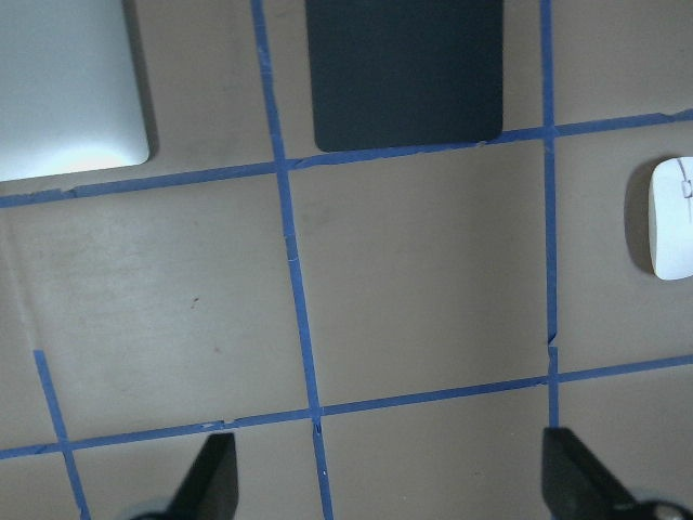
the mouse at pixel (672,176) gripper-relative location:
Right: 273 mm, up: 100 mm, forward: 296 mm
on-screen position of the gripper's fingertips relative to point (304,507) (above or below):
Above
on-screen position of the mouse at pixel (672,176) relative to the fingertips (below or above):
Above
